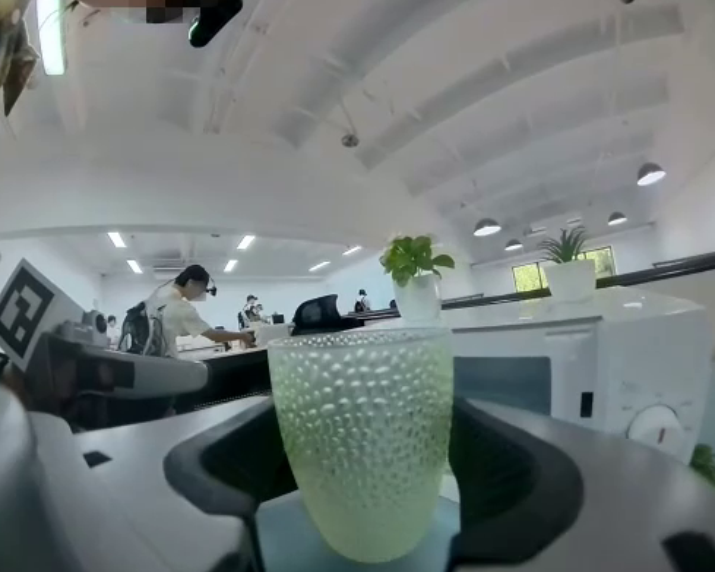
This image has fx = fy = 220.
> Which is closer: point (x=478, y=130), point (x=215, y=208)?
point (x=215, y=208)
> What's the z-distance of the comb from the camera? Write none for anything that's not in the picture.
none
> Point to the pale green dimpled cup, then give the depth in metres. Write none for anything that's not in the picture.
(x=363, y=438), 0.06 m
